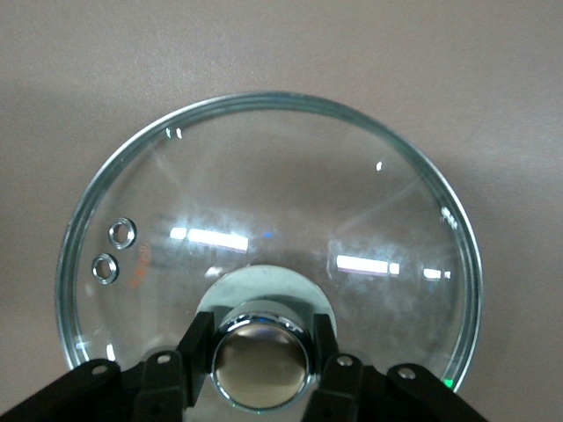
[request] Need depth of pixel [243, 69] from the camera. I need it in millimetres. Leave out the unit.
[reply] 185
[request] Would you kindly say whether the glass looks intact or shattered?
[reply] It looks intact.
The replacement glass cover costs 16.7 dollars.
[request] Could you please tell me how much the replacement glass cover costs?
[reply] 16.7 dollars
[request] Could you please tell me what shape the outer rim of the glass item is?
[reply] The outer rim of the glass item is round.
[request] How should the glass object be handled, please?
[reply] Gently, to avoid breaking it.
